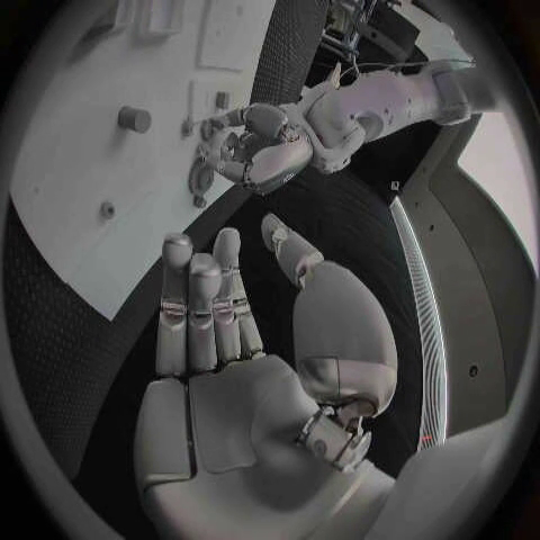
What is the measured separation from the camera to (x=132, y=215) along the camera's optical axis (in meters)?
0.14

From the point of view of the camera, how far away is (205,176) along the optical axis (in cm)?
22.5

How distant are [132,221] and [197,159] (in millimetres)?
128

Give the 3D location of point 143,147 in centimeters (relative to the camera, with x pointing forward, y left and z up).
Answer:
(11.3, 13.5, 10.7)

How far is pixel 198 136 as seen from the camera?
0.18 m

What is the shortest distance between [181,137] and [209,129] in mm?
56

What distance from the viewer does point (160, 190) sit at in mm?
167

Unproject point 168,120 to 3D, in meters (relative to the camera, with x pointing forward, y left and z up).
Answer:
(0.124, 0.116, 0.141)

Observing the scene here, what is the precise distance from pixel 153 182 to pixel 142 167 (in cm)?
2.7

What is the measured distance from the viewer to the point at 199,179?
0.22 metres

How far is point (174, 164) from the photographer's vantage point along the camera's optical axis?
0.560ft

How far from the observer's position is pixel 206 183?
0.770 feet

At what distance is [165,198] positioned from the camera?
7.25 inches

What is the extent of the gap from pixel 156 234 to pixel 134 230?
0.05 meters

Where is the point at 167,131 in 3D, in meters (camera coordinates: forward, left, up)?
(0.131, 0.119, 0.134)

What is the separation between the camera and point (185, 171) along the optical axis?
0.20 meters
